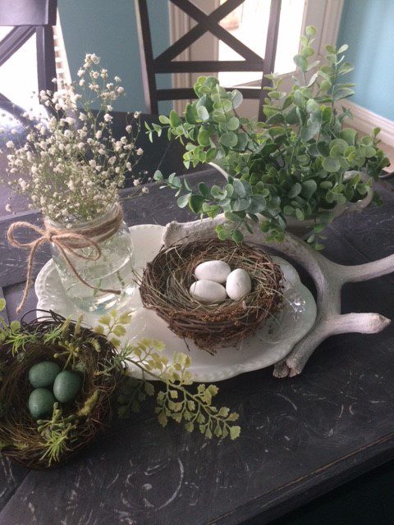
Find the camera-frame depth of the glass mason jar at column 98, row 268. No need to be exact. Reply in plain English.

The glass mason jar at column 98, row 268 sits 853 mm from the camera.

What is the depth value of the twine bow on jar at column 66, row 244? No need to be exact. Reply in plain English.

Judging by eye, the twine bow on jar at column 66, row 244 is 767 mm from the camera.

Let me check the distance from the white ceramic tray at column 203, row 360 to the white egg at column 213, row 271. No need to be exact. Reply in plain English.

Straight-line distance, the white ceramic tray at column 203, row 360 to the white egg at column 213, row 271: 108 mm.

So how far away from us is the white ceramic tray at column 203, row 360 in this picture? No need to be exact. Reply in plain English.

The depth of the white ceramic tray at column 203, row 360 is 784 mm.

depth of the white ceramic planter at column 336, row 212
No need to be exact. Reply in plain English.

Measured from the camera, the white ceramic planter at column 336, row 212 is 854 mm away.

